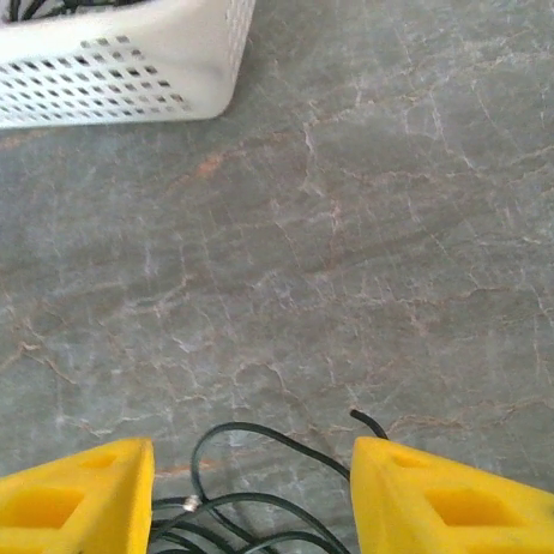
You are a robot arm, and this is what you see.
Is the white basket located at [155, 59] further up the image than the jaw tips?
yes

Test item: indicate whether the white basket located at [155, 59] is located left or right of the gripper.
left

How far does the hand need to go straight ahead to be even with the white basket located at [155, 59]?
0.176 m

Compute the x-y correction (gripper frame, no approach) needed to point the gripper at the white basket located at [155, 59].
left: 0.046 m, up: 0.072 m

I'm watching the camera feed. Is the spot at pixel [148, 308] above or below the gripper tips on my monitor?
above

